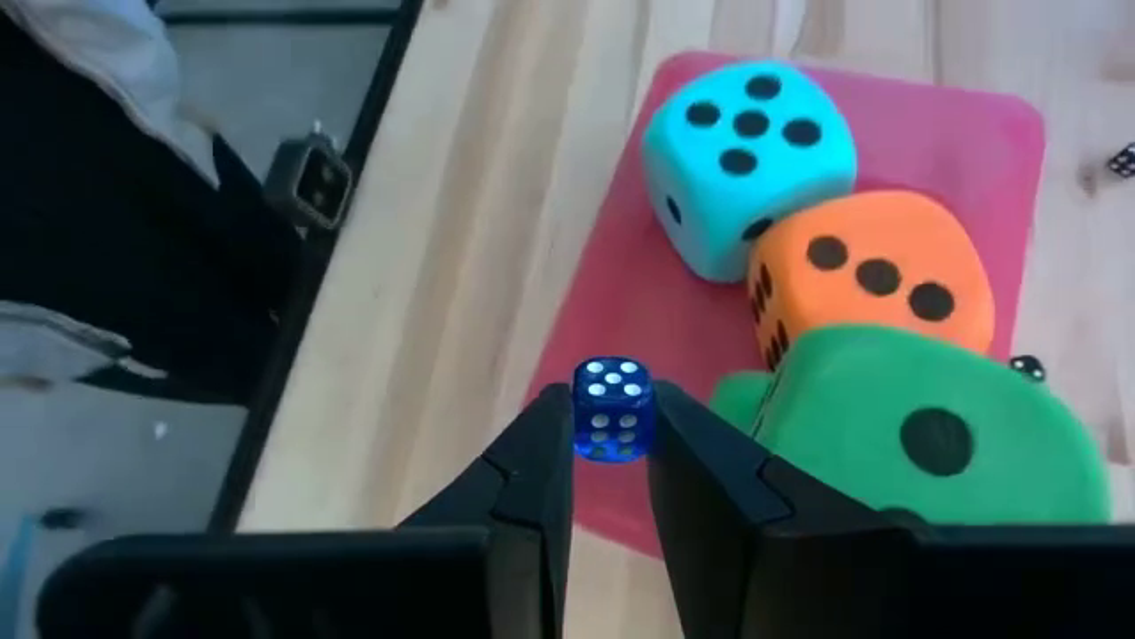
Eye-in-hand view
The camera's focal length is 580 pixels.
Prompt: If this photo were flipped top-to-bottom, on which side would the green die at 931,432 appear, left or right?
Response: right

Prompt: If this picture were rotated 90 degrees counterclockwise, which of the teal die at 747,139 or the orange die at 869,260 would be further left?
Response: the teal die

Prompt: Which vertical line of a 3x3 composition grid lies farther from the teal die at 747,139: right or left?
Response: left

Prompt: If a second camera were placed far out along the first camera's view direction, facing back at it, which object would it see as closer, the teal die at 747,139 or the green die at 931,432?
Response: the teal die

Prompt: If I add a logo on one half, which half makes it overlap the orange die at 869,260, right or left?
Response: right

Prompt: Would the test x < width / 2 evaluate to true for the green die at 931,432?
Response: no

